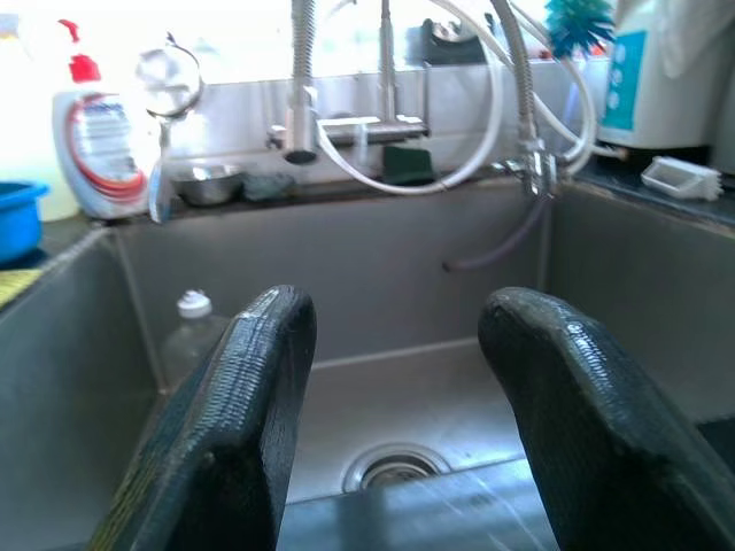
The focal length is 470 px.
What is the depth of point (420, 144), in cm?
57.5
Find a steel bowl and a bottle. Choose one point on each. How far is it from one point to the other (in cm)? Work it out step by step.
Steel bowl: pixel (213, 184), depth ≈ 49.6 cm
Bottle: pixel (187, 347), depth ≈ 44.5 cm
Gap in the image plane ≈ 16.6 cm
Depth gap = 49.6 - 44.5 = 5.1 cm
Distance = √(gap in the image plane² + depth gap²) = √(16.6² + 5.1²) = 17.4 cm
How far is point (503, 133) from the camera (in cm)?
57.4
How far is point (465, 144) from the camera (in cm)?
58.3
